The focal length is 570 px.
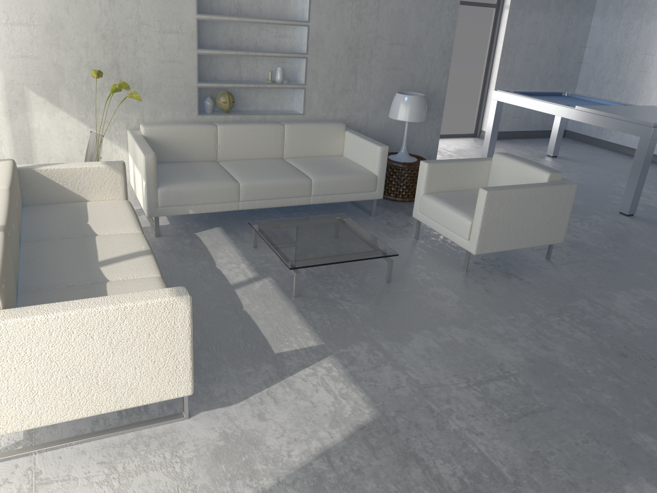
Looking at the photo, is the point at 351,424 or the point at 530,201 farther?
the point at 530,201

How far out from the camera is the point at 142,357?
2.04 meters

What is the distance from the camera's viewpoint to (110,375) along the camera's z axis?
2.02m

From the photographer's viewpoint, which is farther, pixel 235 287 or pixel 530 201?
pixel 530 201

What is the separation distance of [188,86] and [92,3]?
0.87 meters

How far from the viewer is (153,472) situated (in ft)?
6.67

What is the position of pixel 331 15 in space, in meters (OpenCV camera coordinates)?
(0.02, -1.93, 4.76)

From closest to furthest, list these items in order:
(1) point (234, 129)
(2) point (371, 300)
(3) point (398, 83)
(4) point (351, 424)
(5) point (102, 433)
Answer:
(5) point (102, 433) → (4) point (351, 424) → (2) point (371, 300) → (1) point (234, 129) → (3) point (398, 83)

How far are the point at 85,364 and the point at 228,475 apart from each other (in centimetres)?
64

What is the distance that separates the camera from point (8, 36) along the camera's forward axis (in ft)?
12.7

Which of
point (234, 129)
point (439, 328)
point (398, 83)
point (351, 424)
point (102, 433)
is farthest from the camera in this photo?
point (398, 83)

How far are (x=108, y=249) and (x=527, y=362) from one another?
7.14ft

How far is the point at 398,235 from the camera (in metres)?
4.37

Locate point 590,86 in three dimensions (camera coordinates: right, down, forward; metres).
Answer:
(3.79, -2.30, 8.22)

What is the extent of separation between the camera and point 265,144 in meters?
4.69

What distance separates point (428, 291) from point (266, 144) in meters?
1.98

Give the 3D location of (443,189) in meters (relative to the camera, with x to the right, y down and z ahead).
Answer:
(0.86, -0.43, 4.23)

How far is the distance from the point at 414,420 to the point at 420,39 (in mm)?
3865

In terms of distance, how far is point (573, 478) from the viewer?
2157mm

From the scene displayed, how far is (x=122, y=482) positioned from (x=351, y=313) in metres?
1.55

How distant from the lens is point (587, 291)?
3.69 metres

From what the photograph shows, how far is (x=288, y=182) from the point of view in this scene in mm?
4240
